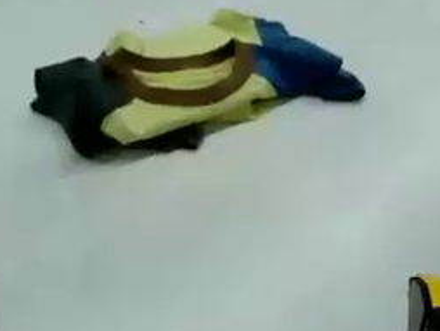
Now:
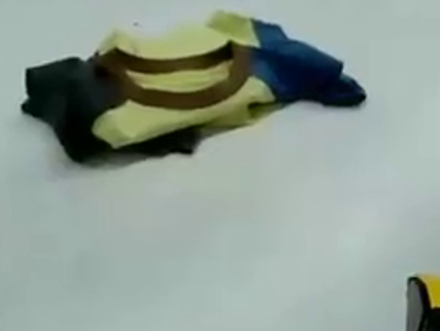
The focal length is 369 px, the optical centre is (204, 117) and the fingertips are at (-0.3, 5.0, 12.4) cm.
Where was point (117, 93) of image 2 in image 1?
[124, 92]
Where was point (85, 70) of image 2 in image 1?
[93, 69]
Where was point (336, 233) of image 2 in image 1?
[336, 224]
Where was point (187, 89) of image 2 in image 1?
[192, 86]
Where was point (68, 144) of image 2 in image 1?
[77, 142]
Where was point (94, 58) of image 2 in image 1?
[101, 58]
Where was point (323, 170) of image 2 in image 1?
[323, 164]
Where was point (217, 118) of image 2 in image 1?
[220, 115]
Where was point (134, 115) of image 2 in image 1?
[141, 112]
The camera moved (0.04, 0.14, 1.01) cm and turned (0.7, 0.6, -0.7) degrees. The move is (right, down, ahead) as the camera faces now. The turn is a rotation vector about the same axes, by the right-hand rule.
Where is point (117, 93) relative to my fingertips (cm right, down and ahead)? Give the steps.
Match in image 1: (124, 92)
Lens distortion: small
Corrected for the turn = (124, 92) rotated by (-0.7, -0.6, 0.7) degrees = (120, 95)
Disparity in x = 120 − 117 = 3 px, too small to triangulate
Depth ≈ 30.4 cm
Right of the camera = (x − centre x) × depth / focal length = (117 − 204) × 30.4 / 369 = -7.2 cm
Down from the camera = (y − centre y) × depth / focal length = (93 − 117) × 30.4 / 369 = -2.0 cm
From the fingertips = (right, down, depth) − fingertips = (-7.2, -2.0, 30.4) − (-0.3, 5.0, 12.4) = (-6.9, -7.0, 18.0) cm
Between the fingers? no
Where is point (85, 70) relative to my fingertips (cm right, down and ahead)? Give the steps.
Match in image 1: (93, 69)
Lens distortion: small
Corrected for the turn = (93, 69) rotated by (-0.7, -0.6, 0.7) degrees = (90, 72)
Disparity in x = 90 − 85 = 5 px, too small to triangulate
Depth ≈ 30.3 cm
Right of the camera ≈ -10.2 cm
Down from the camera ≈ -4.1 cm
From the fingertips = (right, down, depth) − fingertips = (-10.2, -4.1, 30.3) − (-0.3, 5.0, 12.4) = (-9.9, -9.1, 17.9) cm
Between the fingers? no
